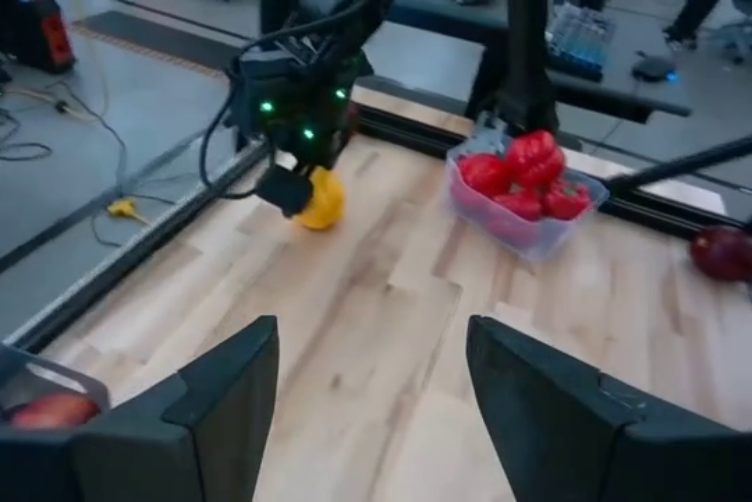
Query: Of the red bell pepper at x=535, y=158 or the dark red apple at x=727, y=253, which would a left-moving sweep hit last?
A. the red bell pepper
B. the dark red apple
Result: A
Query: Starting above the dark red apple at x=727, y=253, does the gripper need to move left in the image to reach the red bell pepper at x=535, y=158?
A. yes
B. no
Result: A
